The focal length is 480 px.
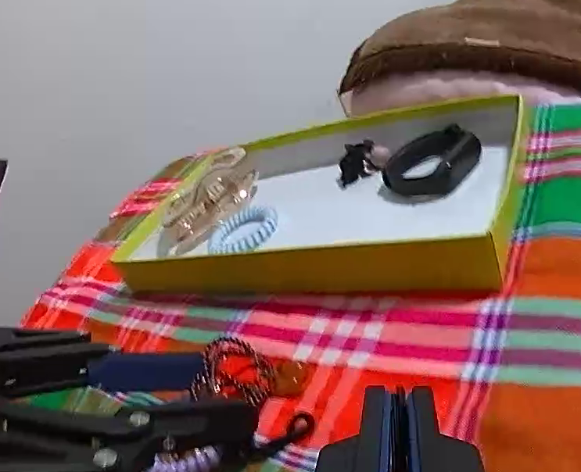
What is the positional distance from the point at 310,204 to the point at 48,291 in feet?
0.983

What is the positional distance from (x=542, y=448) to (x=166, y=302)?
0.254m

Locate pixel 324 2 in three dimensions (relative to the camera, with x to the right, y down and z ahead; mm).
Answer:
(63, -627, 1189)

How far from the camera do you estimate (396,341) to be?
0.201m

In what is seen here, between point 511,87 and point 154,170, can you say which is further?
point 154,170

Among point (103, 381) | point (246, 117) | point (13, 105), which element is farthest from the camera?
point (246, 117)

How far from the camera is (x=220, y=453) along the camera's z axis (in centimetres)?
19.1

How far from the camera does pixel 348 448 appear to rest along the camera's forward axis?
93 millimetres

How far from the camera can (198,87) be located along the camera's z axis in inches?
42.54

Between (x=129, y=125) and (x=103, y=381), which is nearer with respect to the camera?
(x=103, y=381)

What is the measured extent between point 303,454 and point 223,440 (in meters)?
0.033

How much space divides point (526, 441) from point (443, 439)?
0.069m

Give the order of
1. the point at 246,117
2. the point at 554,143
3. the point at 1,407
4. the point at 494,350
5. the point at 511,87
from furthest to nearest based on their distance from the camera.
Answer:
the point at 246,117
the point at 511,87
the point at 554,143
the point at 494,350
the point at 1,407

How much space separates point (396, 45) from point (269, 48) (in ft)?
2.230

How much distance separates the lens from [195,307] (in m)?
0.299

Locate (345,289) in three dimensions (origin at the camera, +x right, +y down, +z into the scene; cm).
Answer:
(2.7, 2.7, 24.1)

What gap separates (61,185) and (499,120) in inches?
36.47

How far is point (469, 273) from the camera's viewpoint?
197 millimetres

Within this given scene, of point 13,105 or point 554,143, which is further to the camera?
point 13,105

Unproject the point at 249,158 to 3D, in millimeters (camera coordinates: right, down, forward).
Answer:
(-37, -68, 418)

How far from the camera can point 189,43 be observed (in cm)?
104.2

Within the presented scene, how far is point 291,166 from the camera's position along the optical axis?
398mm

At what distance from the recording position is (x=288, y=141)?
0.390 metres
